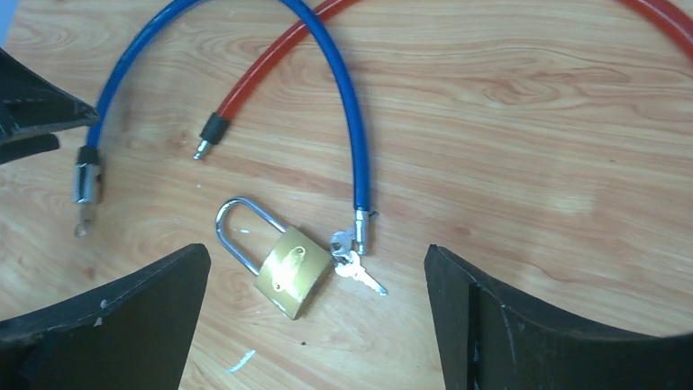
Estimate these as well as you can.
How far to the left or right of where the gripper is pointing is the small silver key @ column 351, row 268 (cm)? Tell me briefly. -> 2.3 cm to the right, more or less.
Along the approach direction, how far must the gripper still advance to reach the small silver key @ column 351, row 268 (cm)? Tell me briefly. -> Roughly 6.5 cm ahead of the tips.
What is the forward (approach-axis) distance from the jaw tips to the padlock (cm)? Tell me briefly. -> That'd be 6.9 cm.
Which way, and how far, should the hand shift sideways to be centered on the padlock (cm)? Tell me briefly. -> Best guess: 1.6 cm to the left.
